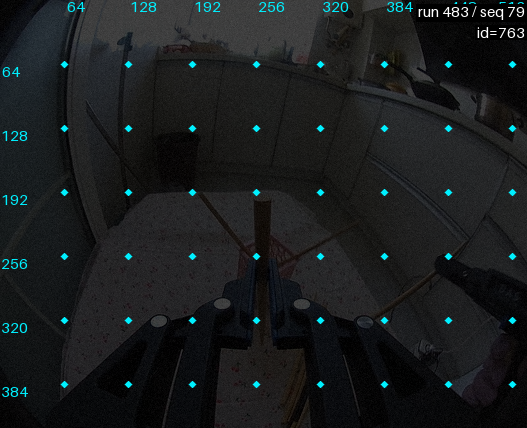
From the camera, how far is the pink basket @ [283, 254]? around 338 millimeters
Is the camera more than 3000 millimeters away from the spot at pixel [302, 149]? no
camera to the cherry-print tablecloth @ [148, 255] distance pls around 380 millimeters
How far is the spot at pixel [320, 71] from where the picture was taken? around 1144 millimeters
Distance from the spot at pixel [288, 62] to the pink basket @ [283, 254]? around 1511 millimeters
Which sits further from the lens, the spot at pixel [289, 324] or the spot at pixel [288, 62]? the spot at pixel [288, 62]
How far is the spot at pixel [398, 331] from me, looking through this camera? around 560 millimeters
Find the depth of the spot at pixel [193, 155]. around 996 millimeters
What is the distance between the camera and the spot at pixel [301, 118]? around 1191 millimeters
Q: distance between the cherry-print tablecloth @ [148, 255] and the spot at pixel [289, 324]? around 407 millimeters
